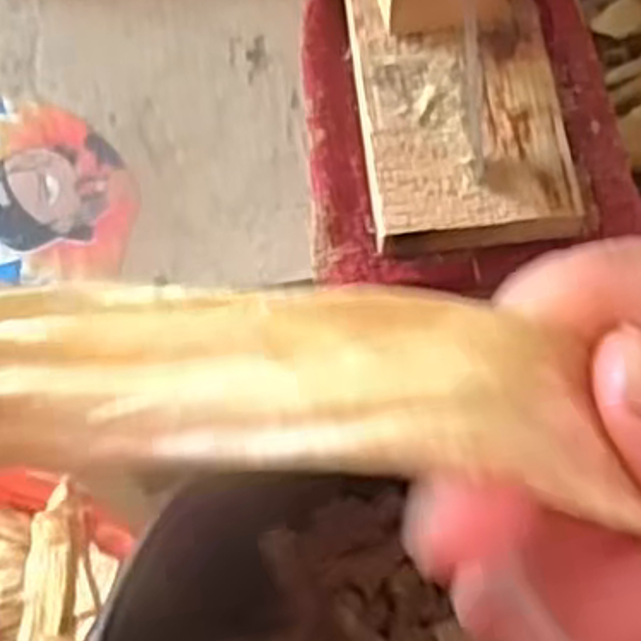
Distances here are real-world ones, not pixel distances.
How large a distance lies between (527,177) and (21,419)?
0.263 meters

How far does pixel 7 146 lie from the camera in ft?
1.370

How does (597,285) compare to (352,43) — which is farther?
(352,43)

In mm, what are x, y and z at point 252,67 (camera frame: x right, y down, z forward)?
(-26, -98, 428)

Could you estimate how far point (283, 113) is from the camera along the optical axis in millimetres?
419

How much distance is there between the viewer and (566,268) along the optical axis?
15.3 centimetres

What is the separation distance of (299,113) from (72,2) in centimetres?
10.5

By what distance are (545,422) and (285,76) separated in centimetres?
31.0

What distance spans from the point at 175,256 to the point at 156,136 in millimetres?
50

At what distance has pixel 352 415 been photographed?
13.6 centimetres

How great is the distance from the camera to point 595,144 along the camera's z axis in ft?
1.322

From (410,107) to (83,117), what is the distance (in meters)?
0.125

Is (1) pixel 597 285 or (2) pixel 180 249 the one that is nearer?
(1) pixel 597 285

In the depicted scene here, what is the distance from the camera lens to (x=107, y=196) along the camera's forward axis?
1.346ft

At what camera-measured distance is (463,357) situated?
13.8 centimetres

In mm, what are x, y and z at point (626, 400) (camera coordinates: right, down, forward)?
(38, 10, 137)

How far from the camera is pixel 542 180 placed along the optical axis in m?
0.380

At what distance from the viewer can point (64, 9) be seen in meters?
0.440

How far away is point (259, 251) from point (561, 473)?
275mm

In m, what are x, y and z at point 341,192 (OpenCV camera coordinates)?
(0.008, -0.046, 0.395)
